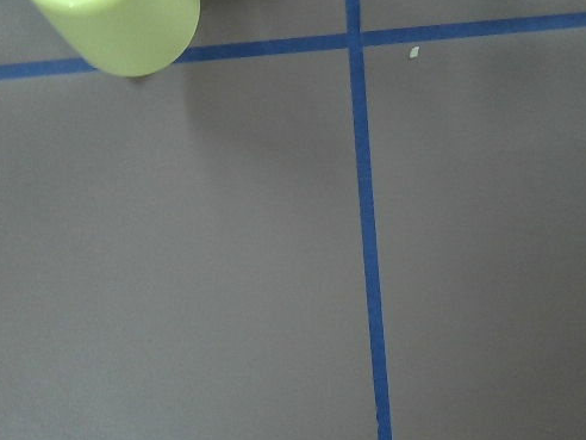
### How far away does the point at (442, 242) sit from the point where this was shot? Roughly is fine.
15 in

### How far away does the point at (51, 282) sit from the point where this was shot? Roughly is fine.
15 in

### How far away does the point at (124, 394) sit from the point where this was shot? Roughly is fine.
15 in

